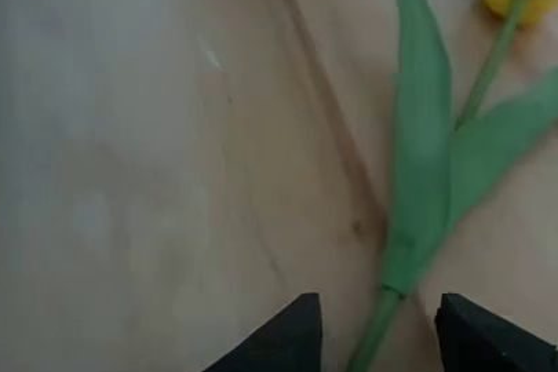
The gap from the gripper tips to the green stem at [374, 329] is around 0.2 inches.
